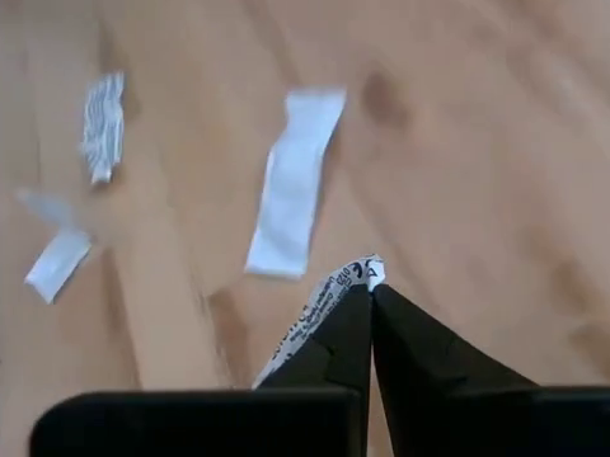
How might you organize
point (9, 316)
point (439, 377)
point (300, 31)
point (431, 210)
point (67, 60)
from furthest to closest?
point (67, 60)
point (9, 316)
point (300, 31)
point (431, 210)
point (439, 377)

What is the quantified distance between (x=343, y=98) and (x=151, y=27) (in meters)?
0.16

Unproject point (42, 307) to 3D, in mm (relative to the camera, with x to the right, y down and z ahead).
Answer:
(-141, 43, 233)

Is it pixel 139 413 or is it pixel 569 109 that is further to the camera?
pixel 569 109

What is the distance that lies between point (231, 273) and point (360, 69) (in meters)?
0.11

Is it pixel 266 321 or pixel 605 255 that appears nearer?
pixel 605 255

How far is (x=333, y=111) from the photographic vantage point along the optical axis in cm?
18.8

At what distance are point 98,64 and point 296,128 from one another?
6.90 inches

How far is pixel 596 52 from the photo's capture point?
145 millimetres

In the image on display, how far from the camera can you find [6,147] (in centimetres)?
30.2

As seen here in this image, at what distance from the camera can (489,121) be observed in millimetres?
155

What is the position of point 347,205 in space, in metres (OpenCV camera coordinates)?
(0.018, -0.010, 0.171)

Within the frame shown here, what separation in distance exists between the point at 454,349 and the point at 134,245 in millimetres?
188

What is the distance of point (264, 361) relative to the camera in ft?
0.54

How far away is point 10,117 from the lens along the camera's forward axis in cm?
31.3

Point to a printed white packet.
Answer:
(324, 306)

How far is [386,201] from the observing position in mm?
164

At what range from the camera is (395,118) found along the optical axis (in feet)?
0.57
